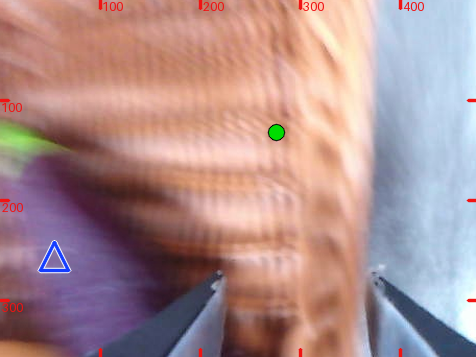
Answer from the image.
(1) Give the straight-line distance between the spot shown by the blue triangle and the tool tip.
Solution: ~8.7 cm.
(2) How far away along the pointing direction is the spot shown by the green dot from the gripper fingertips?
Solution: ~5.0 cm.
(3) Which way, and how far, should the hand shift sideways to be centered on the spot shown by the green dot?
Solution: Left by 1.0 cm.
